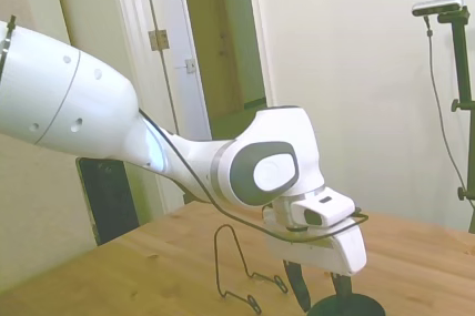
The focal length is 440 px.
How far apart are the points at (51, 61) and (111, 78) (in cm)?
5.7
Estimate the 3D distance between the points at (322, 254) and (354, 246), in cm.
5.9
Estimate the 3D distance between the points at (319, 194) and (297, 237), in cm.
8.9
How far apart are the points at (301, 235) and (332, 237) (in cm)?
7.2
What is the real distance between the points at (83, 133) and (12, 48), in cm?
9.8
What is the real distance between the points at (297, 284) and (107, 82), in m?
0.46
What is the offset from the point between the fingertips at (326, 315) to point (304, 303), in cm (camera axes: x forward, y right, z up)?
2.3, -3.6, 1.1
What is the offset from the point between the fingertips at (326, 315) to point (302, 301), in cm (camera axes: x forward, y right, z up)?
2.0, -3.9, 1.6
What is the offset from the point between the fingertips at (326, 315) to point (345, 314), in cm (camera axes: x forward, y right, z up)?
-4.3, 2.6, 1.9
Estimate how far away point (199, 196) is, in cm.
65.6
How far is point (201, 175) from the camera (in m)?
0.62
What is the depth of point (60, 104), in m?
0.43
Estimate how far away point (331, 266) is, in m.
0.65
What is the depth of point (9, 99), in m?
0.40
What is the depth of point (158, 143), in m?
0.61
